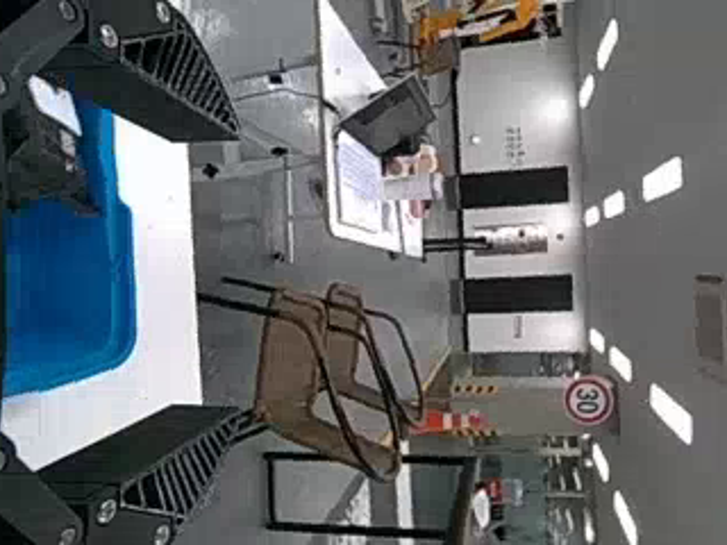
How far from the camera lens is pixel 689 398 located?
4.310 m

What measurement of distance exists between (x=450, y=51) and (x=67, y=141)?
4.656 meters

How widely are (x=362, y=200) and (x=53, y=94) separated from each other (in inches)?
41.89

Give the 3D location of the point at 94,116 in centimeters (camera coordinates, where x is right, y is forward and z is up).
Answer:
(-19.5, 38.3, 11.4)

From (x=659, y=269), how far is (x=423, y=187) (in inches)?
178.18

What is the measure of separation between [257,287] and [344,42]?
973 millimetres

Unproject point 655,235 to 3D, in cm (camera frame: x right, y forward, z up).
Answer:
(326.4, 517.1, 42.0)

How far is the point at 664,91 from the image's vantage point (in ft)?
15.318

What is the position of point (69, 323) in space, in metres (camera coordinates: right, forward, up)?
(-0.214, 0.386, -0.037)

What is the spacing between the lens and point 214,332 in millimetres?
1947

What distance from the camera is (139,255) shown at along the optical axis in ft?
1.671

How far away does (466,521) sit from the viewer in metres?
1.463

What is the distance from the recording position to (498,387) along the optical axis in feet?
26.434

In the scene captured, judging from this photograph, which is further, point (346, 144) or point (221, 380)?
point (221, 380)

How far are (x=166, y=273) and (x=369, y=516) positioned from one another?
3.693m

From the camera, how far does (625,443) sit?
6867mm

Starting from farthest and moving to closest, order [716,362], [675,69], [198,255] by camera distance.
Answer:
[675,69]
[716,362]
[198,255]

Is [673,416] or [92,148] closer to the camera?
[92,148]

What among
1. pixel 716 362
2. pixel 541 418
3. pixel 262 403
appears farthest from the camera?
pixel 541 418

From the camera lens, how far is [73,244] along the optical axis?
387mm

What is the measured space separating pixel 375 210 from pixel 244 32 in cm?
120.9

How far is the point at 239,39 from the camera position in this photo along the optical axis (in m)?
2.172

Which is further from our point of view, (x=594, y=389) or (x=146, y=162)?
(x=594, y=389)
